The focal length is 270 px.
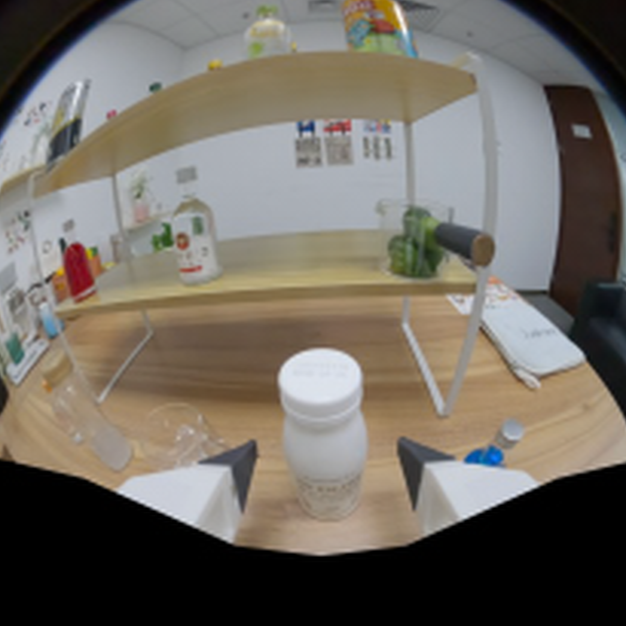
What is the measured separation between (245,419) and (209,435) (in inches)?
4.00

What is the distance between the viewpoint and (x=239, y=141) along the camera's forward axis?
165.1 centimetres

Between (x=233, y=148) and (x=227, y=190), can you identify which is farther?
(x=227, y=190)

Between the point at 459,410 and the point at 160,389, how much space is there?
391mm

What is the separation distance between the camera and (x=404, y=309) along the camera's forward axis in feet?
1.367

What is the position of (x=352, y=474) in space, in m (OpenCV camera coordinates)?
(0.021, 0.089, 0.126)

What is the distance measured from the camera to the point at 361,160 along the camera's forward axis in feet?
5.593

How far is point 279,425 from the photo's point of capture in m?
0.270

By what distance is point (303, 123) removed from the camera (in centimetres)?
158.4

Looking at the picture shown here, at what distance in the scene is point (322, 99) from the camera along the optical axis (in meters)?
0.191

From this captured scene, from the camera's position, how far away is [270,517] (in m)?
0.175

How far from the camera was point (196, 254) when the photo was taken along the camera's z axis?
0.646 feet

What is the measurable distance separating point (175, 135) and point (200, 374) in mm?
322

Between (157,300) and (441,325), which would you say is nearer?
(157,300)

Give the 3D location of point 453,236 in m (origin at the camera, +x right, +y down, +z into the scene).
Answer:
(0.081, -0.045, 0.136)

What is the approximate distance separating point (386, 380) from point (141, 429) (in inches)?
10.96

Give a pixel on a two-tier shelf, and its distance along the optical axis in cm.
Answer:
(270, 279), 20.6 cm

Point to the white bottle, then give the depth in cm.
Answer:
(322, 435), 10.7 cm

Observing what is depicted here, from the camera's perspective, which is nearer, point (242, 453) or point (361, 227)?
point (242, 453)
